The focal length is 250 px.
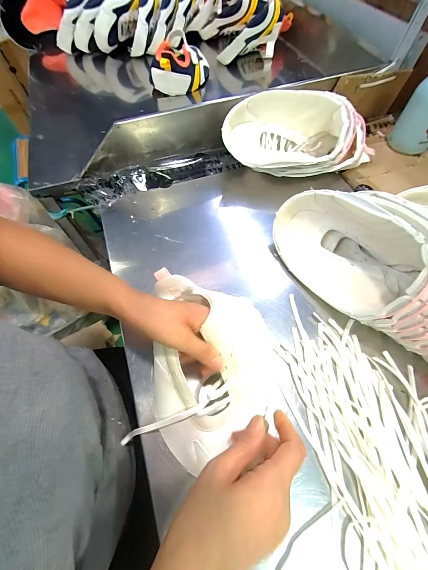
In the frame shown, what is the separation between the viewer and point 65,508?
0.607 ft

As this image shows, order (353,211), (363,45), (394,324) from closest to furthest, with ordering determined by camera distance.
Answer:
(394,324)
(353,211)
(363,45)

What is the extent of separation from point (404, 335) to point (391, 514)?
7.47 inches

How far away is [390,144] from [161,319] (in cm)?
66.2

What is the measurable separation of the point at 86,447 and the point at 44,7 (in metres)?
1.261

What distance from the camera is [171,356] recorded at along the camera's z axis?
285 mm

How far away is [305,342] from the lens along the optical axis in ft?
1.168

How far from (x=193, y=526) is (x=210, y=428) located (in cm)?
11.1

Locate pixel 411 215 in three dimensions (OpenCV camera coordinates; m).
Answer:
(0.235, -0.083, 0.299)

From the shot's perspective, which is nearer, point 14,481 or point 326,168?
point 14,481

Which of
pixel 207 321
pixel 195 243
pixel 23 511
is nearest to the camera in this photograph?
pixel 23 511

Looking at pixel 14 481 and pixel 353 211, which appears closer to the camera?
pixel 14 481

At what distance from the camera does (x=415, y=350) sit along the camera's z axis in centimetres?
32.3

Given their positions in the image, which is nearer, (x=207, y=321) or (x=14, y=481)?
(x=14, y=481)

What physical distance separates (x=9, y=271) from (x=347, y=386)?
438 millimetres

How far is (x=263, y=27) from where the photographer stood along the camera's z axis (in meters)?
0.731

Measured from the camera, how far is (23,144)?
5.221 ft

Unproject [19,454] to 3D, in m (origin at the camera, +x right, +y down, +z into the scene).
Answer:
(-0.131, 0.114, 0.169)

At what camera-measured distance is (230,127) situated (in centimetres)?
47.8

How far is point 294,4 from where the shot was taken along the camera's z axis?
81.2 cm

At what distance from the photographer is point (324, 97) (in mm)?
474

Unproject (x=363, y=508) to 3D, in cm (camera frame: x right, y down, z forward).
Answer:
(15.9, 23.9, 26.8)

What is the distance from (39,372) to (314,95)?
23.78 inches
